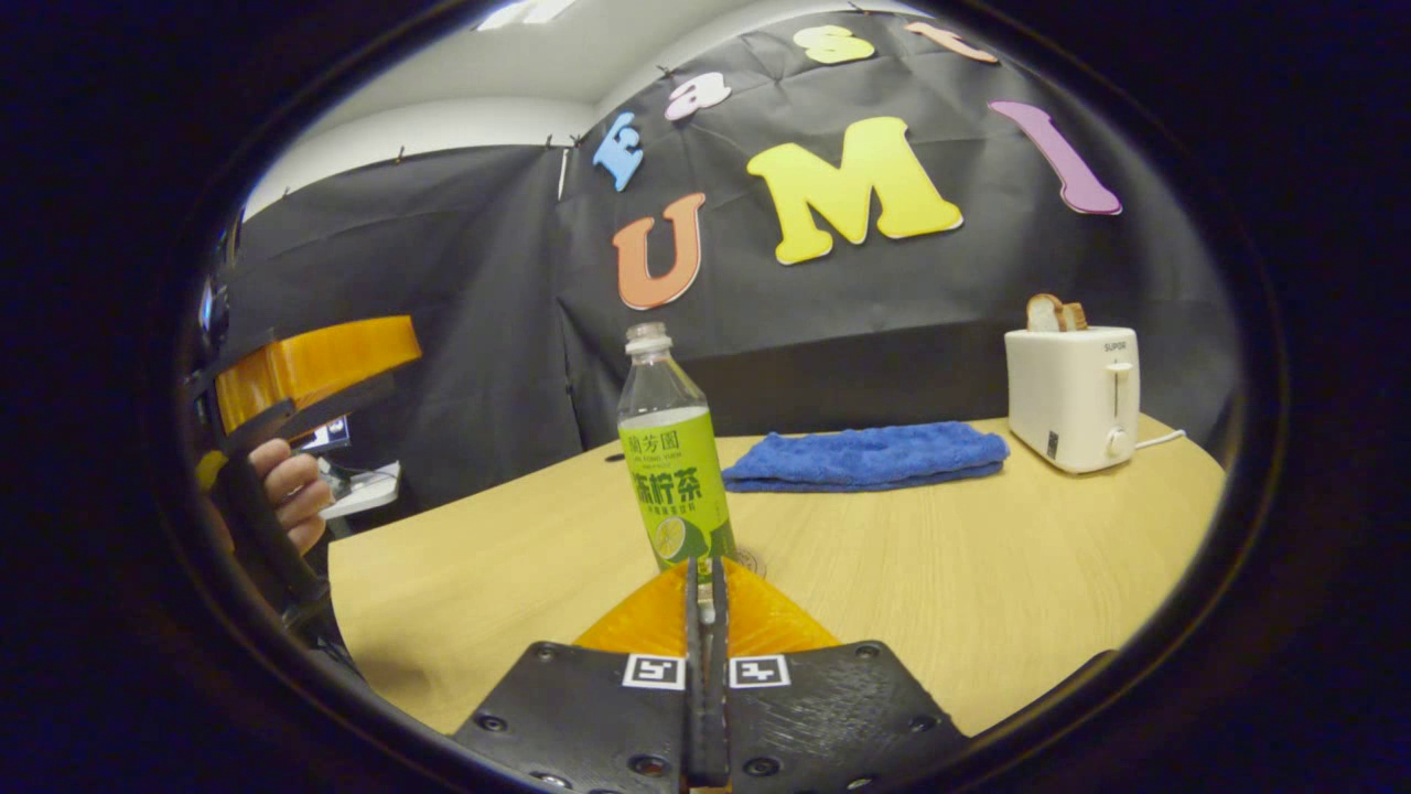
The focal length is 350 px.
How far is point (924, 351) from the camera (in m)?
0.464
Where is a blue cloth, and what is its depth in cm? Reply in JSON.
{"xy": [879, 459], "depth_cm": 37.6}
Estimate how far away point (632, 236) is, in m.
0.844
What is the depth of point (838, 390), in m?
0.570
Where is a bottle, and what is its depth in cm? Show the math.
Pixel: (664, 411)
Opposite edges: (627, 465), (714, 445)
Span in pixels = √((714 − 627)² + (465 − 445)²) = 89 px
Actual span ≈ 5.0 cm
Distance from the camera = focal length × actual span / span in pixels = 350 × 5.0 / 89 = 19.7 cm
